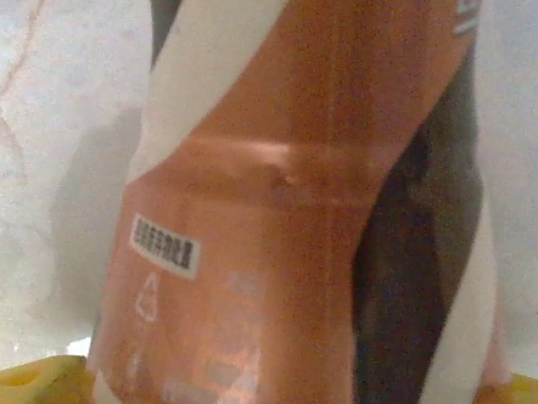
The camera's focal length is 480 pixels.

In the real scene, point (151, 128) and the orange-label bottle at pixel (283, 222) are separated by 2 centimetres, point to point.
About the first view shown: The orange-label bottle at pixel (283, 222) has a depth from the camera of 6 centimetres.
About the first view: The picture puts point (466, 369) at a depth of 6 centimetres.
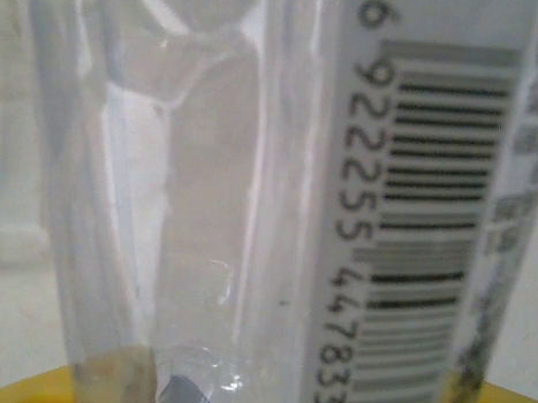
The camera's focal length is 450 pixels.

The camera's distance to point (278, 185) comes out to 22 centimetres.
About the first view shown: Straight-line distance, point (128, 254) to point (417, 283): 4 centimetres.
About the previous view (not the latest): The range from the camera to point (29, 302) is 9 centimetres.
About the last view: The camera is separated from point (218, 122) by 23 centimetres.
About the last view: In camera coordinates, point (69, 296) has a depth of 26 centimetres.
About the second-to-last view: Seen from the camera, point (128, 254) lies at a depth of 6 centimetres.
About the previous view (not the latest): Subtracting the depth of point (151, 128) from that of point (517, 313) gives 3 centimetres.
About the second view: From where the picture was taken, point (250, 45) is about 23 centimetres away.
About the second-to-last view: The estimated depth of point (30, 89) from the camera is 8 centimetres.
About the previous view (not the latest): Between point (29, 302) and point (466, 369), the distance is 8 centimetres.
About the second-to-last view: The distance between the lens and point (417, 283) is 6 centimetres.
